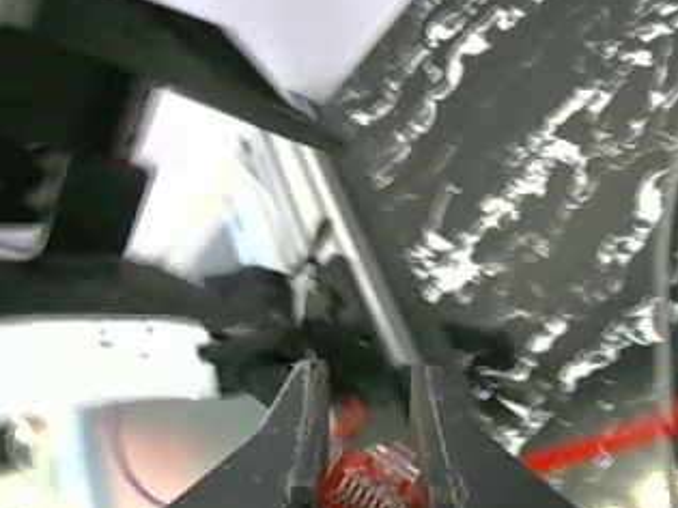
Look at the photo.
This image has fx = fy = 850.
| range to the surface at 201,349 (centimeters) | 54.9 |
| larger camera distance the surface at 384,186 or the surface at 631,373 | surface at 384,186 |
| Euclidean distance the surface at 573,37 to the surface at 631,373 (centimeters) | 24.7 |
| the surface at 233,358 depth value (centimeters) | 55.7 |
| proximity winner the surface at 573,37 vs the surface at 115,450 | surface at 573,37 |
